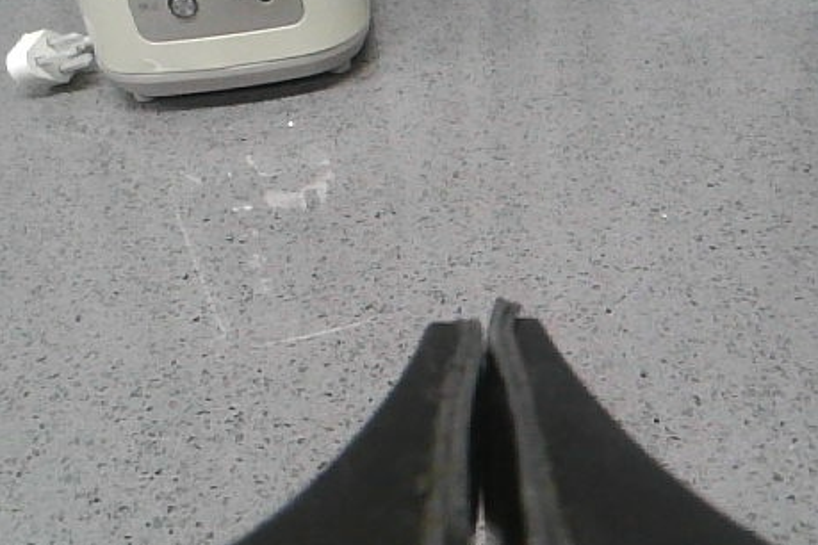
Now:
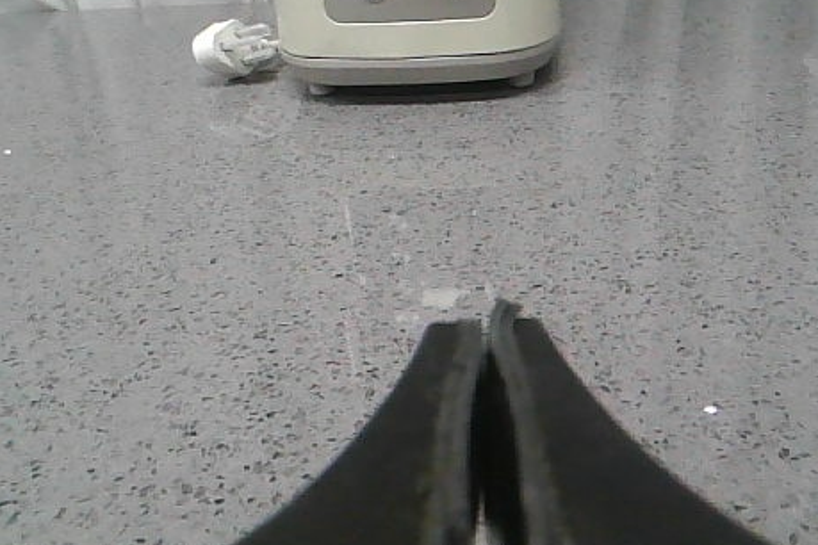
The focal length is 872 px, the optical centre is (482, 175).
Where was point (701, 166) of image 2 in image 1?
[500, 156]
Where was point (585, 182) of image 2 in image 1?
[403, 186]
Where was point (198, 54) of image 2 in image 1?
[14, 73]
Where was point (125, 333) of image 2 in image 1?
[13, 409]
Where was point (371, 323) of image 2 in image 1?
[231, 365]
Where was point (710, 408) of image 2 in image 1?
hidden
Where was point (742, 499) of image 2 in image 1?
hidden
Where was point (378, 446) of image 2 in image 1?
on the gripper
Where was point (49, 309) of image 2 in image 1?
out of view
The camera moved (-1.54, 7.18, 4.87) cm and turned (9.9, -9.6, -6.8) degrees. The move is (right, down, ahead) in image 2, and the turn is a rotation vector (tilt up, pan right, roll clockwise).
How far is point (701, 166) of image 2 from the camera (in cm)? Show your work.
Same point in image 1: (500, 156)
Lens distortion: small
With the camera's turn undone = (500, 156) rotated by (-9.9, 9.6, 6.8) degrees = (642, 320)
Disparity in y = 320 - 166 = 154 px
Pixels from centre = 320 - 175 = 145 px
Depth = (focal length * move down - pixels from centre * move ahead) / disparity = (872 * 7.18 - 145 * 4.87) / 154 = (6260.96 - 706.15) / 154 = 5554.81 / 154 = 36.1 cm
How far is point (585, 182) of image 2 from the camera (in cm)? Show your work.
Same point in image 1: (403, 186)
Lens distortion: small
With the camera's turn undone = (403, 186) rotated by (-9.9, 9.6, 6.8) degrees = (540, 338)
Disparity in y = 338 - 182 = 156 px
Pixels from centre = 338 - 175 = 163 px
Depth = (focal length * move down - pixels from centre * move ahead) / disparity = (872 * 7.18 - 163 * 4.87) / 156 = (6260.96 - 793.81) / 156 = 5467.15 / 156 = 35.0 cm
